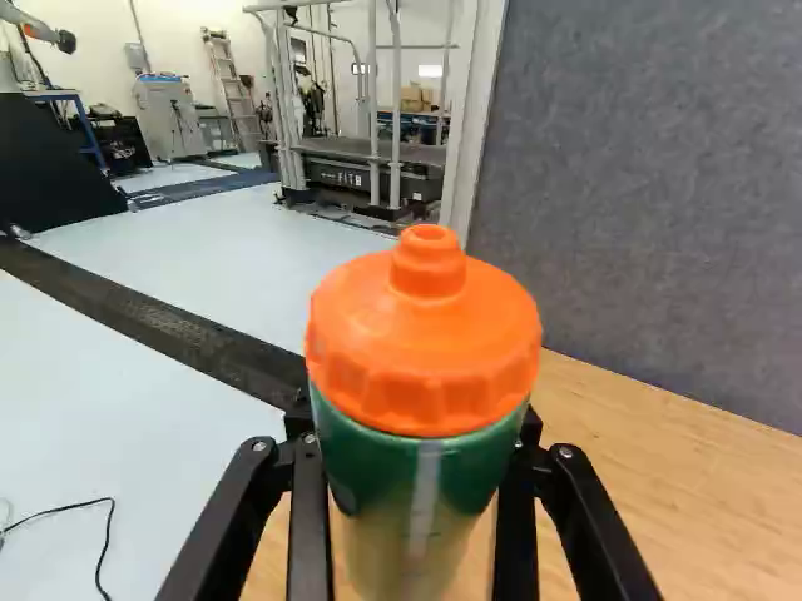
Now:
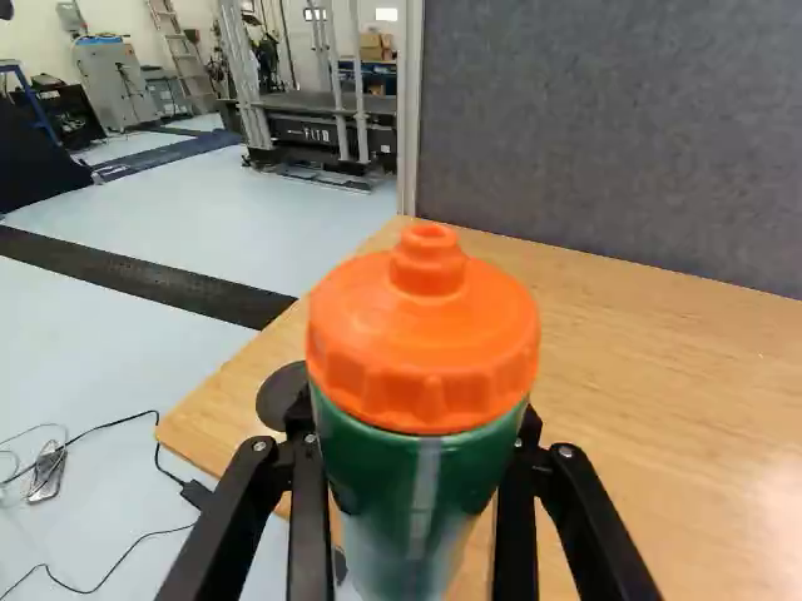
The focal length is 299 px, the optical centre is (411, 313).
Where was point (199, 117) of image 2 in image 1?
[244, 154]
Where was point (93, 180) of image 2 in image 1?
[128, 208]
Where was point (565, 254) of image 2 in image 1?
[702, 417]
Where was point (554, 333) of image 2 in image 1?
out of view
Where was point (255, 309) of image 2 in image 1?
[258, 370]
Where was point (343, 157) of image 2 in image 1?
[374, 201]
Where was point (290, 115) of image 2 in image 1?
[325, 159]
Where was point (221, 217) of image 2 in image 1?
[242, 255]
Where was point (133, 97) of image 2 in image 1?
[183, 131]
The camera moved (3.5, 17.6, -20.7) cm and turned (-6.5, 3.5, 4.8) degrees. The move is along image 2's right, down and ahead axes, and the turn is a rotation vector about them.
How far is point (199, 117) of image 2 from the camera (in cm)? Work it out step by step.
Same point in image 1: (244, 154)
Lens distortion: small
Corrected for the turn = (244, 154) rotated by (6.5, -3.5, -4.8) degrees = (190, 117)
Parallax in x = 190 - 199 = -9 px, too small to triangulate
Depth ~ 540.4 cm
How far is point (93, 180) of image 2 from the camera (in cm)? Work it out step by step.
Same point in image 1: (128, 208)
Lens distortion: too large to triangulate
Depth ~ 280.8 cm
